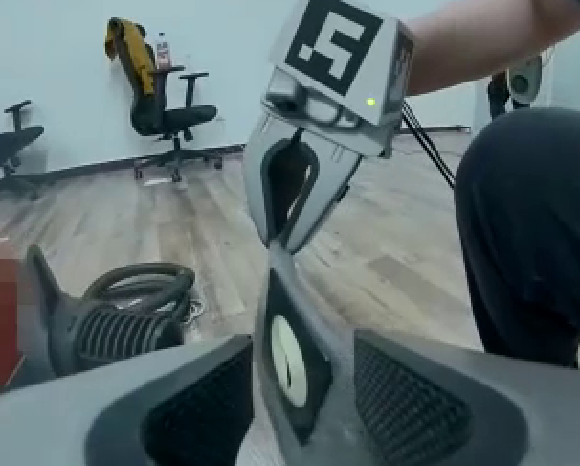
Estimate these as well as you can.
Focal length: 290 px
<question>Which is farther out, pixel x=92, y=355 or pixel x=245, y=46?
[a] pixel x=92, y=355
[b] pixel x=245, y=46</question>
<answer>b</answer>
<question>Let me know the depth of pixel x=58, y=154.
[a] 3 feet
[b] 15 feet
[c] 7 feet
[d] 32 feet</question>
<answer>c</answer>
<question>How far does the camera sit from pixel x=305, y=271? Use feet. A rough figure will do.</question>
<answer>3 feet.</answer>
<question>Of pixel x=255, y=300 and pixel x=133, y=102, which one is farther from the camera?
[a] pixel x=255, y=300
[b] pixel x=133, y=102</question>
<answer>b</answer>
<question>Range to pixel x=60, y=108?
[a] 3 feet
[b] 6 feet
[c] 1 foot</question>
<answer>b</answer>
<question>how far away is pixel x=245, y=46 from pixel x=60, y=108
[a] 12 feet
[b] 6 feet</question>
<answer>b</answer>
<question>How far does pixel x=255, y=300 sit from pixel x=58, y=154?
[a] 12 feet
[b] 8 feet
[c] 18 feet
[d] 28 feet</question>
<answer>b</answer>
